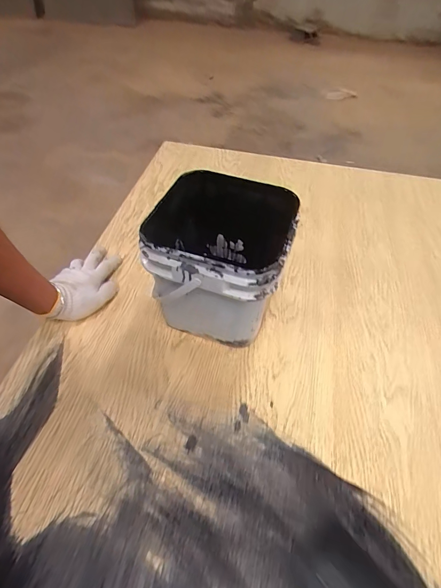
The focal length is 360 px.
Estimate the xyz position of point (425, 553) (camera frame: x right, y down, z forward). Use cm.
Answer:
(24.7, 31.3, 42.9)

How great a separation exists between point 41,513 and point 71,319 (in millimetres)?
290

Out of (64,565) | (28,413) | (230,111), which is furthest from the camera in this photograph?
(230,111)

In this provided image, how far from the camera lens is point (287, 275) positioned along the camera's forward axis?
713 mm

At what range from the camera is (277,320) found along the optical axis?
2.138ft

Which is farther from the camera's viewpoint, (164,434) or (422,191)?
(422,191)

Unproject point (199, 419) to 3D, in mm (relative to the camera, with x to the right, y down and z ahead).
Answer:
(-31, 187, 529)

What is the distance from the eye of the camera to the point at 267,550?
427 millimetres

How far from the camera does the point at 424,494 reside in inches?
18.52

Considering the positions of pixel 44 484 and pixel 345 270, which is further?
pixel 345 270

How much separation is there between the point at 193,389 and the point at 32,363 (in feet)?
0.859

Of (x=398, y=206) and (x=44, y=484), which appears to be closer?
(x=44, y=484)

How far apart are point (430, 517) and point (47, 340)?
0.610 meters

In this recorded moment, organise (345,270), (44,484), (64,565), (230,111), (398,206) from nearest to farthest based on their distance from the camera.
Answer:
(64,565) < (44,484) < (345,270) < (398,206) < (230,111)

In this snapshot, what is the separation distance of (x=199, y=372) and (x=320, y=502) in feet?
0.814

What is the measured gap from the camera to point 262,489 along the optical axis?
0.470 m

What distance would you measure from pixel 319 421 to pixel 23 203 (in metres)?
1.722

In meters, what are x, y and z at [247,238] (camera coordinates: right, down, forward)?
(0.050, -0.101, 0.648)

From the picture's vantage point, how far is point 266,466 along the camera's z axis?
48.9 cm

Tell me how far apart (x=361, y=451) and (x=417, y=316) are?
28.5 cm

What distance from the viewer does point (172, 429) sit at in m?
0.519

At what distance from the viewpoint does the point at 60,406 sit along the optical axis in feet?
1.755

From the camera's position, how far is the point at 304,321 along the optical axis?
0.649 metres
